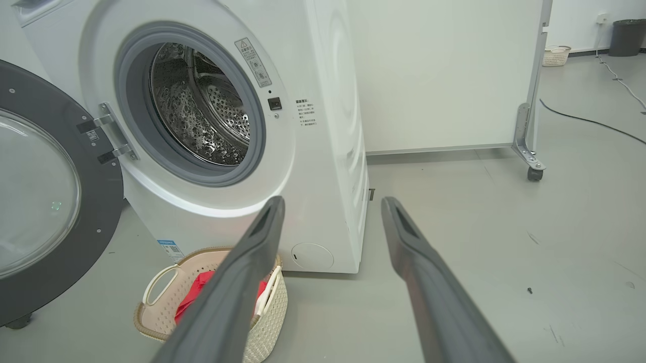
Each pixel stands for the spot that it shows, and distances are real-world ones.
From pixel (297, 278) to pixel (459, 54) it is 92.8 cm.
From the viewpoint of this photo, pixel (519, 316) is 50.0 cm away.
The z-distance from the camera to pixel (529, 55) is 79.5 cm.
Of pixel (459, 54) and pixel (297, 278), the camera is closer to pixel (297, 278).
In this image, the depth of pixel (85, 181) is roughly 49.1 cm.
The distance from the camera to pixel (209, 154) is 67.2 cm.
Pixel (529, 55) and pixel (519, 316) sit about 84.2 cm from each other.
